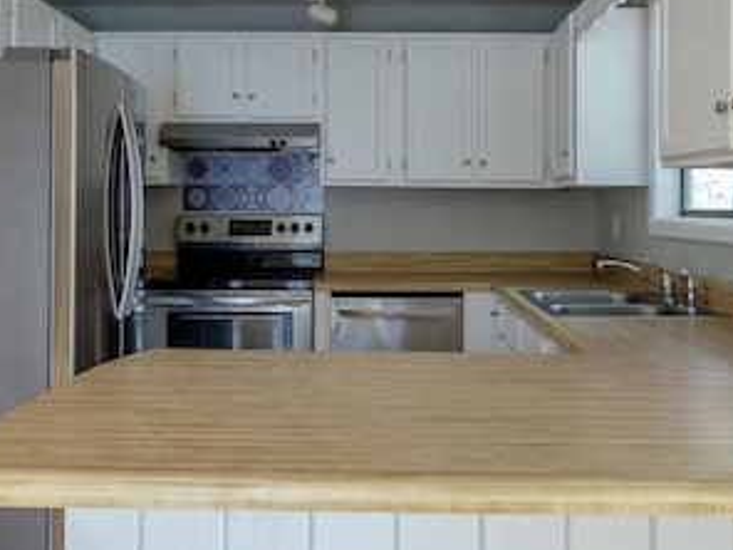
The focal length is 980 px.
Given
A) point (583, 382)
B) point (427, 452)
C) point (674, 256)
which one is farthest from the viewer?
point (674, 256)

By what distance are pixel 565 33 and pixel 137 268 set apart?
7.15 ft

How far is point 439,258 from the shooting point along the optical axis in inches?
208

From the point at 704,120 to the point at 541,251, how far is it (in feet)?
9.80

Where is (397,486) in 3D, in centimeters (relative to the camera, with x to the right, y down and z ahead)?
(3, 23, 112)

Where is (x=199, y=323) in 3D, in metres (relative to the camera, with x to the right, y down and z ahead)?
(-0.78, 0.22, 4.51)

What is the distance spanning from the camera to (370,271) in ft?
17.1

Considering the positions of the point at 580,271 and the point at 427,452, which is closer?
the point at 427,452

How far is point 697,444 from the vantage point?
1333mm

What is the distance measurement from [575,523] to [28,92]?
6.52ft

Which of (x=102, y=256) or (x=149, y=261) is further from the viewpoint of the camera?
(x=149, y=261)

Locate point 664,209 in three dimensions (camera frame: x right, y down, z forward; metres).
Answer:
(1.16, -0.26, 4.02)

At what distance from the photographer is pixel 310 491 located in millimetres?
1110

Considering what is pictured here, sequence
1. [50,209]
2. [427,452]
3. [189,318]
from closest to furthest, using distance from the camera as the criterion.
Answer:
[427,452]
[50,209]
[189,318]

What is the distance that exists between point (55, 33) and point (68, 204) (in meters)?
1.69

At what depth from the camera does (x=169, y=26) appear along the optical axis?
518 centimetres

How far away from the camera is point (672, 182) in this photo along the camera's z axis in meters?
3.98

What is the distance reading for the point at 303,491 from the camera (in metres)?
1.11

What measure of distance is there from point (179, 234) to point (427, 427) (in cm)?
391

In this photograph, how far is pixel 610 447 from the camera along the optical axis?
4.28ft

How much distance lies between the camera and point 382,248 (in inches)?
208

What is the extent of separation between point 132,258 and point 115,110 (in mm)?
521

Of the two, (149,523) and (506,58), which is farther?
(506,58)
